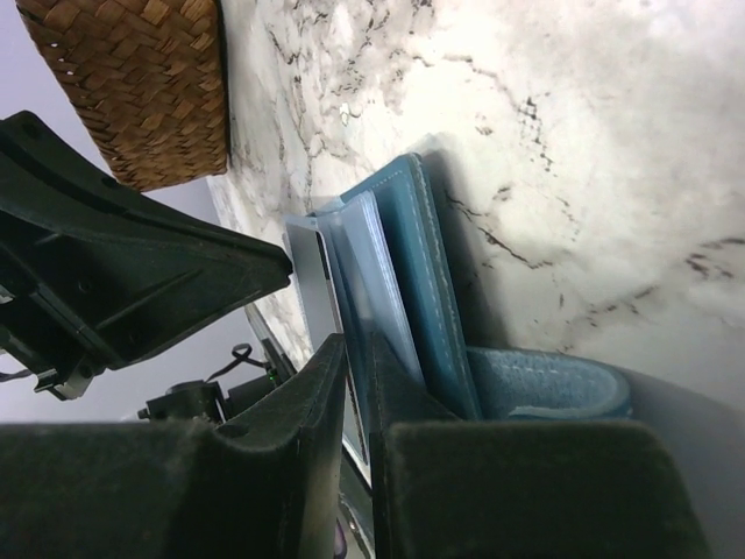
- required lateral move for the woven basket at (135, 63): Left.
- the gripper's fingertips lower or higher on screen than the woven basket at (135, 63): Lower.
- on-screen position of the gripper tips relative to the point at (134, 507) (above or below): Above.
